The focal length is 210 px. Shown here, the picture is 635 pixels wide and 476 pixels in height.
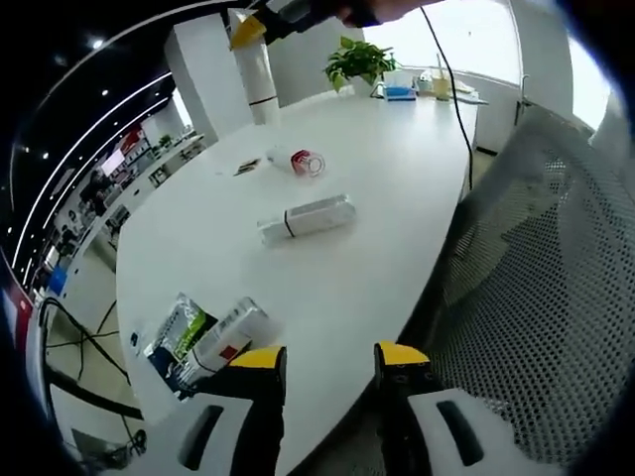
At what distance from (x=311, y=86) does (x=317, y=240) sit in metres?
3.07

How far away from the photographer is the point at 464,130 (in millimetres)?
407

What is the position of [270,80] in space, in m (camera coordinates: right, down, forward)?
(-0.074, -0.222, 0.199)

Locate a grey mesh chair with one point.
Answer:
(536, 288)

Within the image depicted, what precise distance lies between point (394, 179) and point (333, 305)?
8.60 inches

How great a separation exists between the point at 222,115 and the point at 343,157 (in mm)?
2690

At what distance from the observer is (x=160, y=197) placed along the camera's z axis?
0.61 meters

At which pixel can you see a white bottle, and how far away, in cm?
[230, 332], 16.3 cm

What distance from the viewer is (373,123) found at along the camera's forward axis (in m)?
0.51

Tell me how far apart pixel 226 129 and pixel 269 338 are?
292.6cm

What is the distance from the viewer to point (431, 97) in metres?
0.73

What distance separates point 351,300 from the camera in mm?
192

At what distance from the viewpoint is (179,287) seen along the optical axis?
0.26 m

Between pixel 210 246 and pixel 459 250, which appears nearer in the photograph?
pixel 459 250

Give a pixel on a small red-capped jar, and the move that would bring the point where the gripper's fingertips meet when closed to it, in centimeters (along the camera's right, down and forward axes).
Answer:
(306, 163), offset (-3.4, -20.4, 22.0)

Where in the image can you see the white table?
[397,188]

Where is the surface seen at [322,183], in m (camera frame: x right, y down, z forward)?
(-0.006, -0.111, 0.336)

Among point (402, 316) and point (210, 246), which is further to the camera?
point (210, 246)

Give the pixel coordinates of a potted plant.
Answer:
[359,61]

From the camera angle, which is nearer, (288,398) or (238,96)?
(288,398)

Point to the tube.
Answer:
(256,74)

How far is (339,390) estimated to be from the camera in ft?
0.46

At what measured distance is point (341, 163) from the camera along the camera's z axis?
0.37 metres
